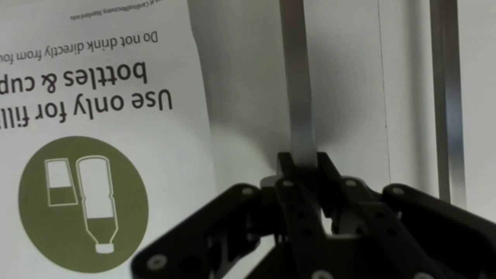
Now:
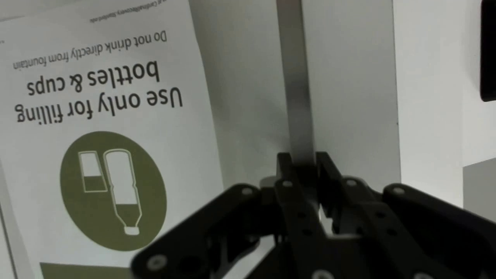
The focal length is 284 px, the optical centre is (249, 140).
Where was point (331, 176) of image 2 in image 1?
on the gripper
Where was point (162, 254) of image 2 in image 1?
on the gripper
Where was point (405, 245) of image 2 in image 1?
on the gripper
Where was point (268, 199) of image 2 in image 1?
on the gripper
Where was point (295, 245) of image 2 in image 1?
on the gripper
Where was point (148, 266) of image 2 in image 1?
on the gripper
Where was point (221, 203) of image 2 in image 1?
on the gripper
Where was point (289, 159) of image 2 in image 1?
on the gripper
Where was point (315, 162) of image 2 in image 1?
on the gripper
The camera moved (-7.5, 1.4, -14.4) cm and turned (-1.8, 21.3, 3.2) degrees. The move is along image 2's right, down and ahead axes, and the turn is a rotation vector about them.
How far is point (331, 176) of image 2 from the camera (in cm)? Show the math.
Same point in image 1: it moves with the camera, so can't triangulate
Estimated depth ≈ 13.7 cm
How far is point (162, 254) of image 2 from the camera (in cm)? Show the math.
Same point in image 1: it moves with the camera, so can't triangulate
Estimated depth ≈ 8.6 cm
